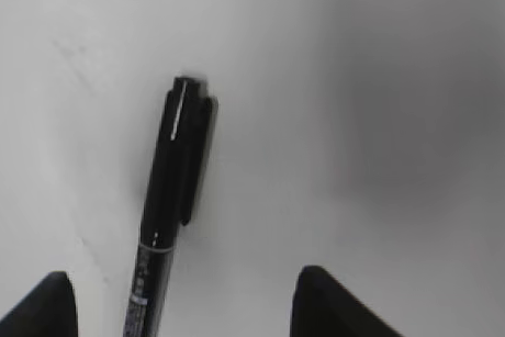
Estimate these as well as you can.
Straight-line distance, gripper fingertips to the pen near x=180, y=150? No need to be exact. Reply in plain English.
Straight-line range from the fingertips to the pen near x=180, y=150: 5 centimetres.

